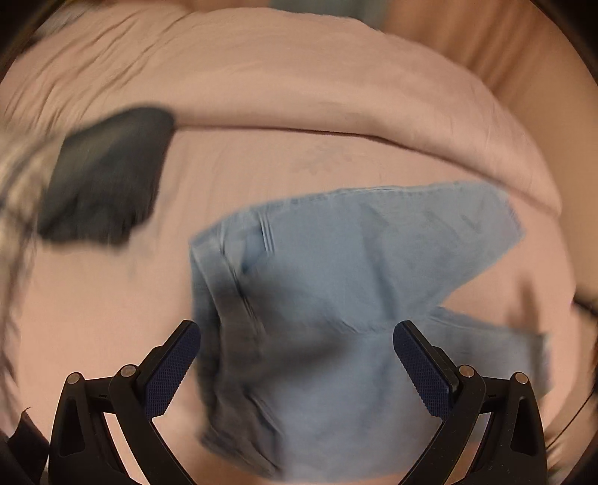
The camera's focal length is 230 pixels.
Input: closer to camera: point 453,153 or point 289,412?
Output: Point 289,412
Input: Depth of point 385,229 from the viewer?
Output: Approximately 294mm
Input: Could you tell me how far apart point 289,412 and point 165,253 really are?
Output: Approximately 242mm
Input: Of the two, point 165,253 and point 377,82, which one is farther back?
Output: Point 377,82
Input: camera to point 126,327 distance pls
Output: Approximately 219mm
Input: Point 292,333 — depth?
Output: Approximately 231mm
Input: what is distance between point 292,333 and point 126,327
Output: Approximately 213mm
